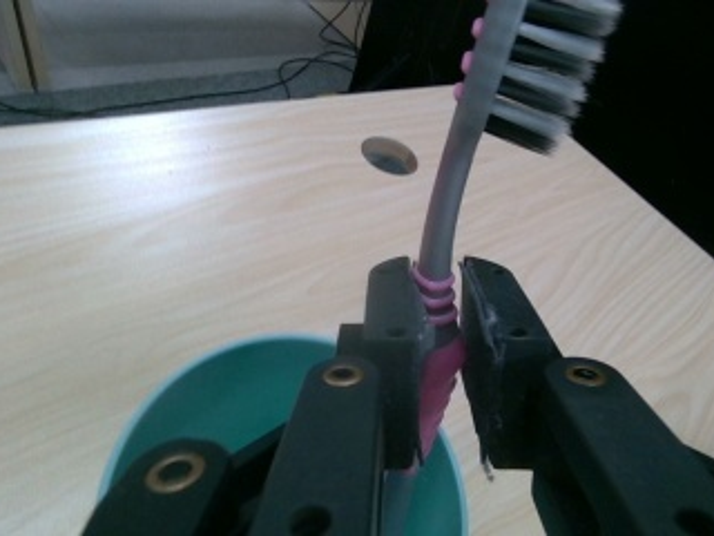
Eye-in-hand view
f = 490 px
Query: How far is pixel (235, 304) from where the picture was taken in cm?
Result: approximately 26.4 cm
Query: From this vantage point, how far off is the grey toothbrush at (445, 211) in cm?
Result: approximately 8.8 cm
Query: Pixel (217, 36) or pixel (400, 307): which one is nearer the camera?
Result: pixel (400, 307)
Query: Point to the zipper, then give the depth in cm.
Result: no zipper visible
